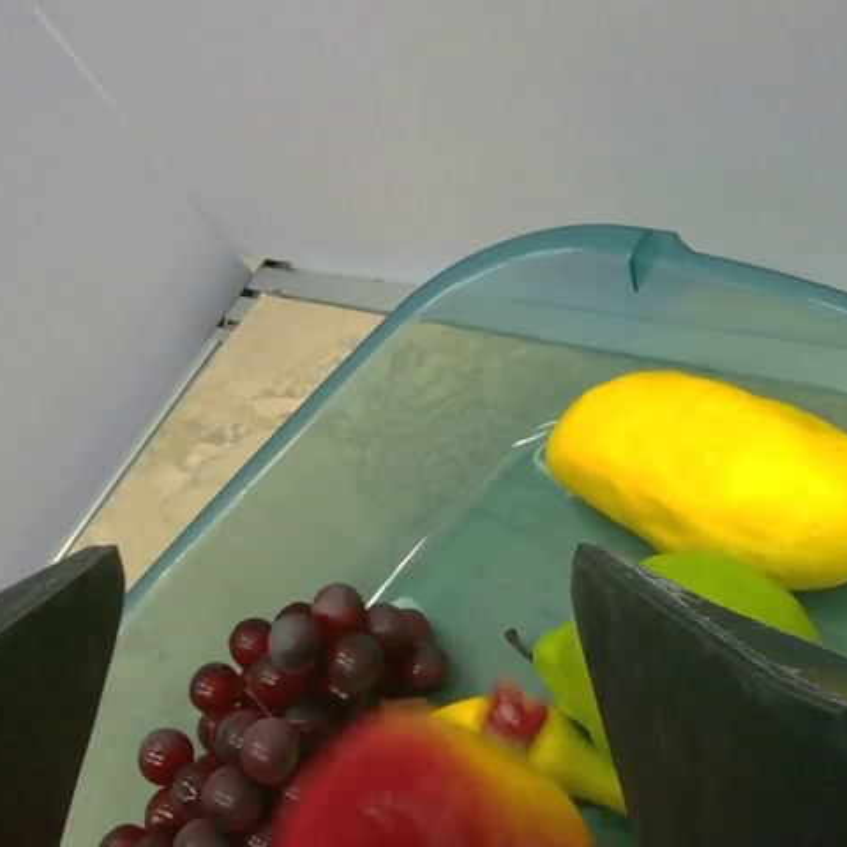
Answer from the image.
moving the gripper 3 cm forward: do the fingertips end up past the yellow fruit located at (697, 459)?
No
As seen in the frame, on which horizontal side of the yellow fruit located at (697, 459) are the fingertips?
Left
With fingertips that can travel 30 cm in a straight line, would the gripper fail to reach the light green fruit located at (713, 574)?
No
